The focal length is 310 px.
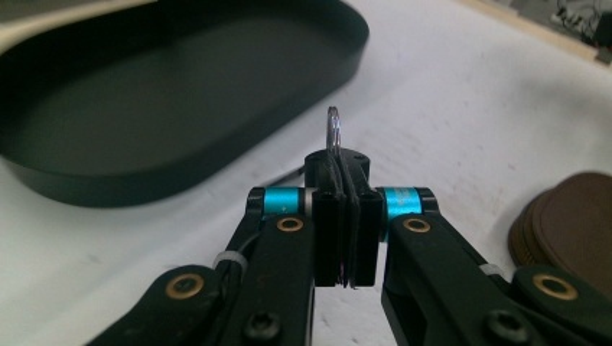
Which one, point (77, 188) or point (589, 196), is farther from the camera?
point (589, 196)

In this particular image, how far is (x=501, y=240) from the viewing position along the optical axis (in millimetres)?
198

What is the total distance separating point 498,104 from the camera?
0.973 feet

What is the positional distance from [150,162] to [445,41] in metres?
0.34

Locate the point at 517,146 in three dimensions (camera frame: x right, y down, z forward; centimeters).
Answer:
(17.7, -2.3, 26.1)

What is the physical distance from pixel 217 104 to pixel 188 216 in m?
0.10

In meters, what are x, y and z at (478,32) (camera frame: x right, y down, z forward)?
(0.217, -0.177, 0.391)

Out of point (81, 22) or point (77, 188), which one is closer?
point (77, 188)

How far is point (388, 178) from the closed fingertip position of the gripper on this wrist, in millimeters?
112

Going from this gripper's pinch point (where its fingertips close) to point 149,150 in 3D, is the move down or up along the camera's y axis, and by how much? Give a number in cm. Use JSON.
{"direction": "up", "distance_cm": 2.2}

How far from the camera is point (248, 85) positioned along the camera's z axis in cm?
25.1

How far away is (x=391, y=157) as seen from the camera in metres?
0.23

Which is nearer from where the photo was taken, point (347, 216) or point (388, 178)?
point (347, 216)

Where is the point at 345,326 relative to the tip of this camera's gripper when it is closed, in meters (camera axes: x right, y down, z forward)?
(0.010, 0.067, 0.038)

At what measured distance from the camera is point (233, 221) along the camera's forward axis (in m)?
0.18

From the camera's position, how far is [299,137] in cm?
22.6

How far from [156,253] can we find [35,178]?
67 millimetres

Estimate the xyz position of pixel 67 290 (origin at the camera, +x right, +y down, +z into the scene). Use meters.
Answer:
(-0.109, 0.054, 0.142)

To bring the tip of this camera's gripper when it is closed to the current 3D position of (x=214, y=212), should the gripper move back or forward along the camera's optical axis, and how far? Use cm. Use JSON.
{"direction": "forward", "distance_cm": 6.5}

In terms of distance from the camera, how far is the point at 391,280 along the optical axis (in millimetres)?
78

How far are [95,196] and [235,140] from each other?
3.09 inches

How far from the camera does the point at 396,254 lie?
0.07 m

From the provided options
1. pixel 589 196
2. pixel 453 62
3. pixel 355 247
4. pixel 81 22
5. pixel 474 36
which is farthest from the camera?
pixel 474 36

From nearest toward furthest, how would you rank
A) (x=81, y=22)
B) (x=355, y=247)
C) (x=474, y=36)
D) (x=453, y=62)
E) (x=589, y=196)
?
(x=355, y=247), (x=589, y=196), (x=81, y=22), (x=453, y=62), (x=474, y=36)

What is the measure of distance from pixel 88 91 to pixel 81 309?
153 millimetres

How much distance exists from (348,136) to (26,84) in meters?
0.22

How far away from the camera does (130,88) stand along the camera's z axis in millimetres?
227
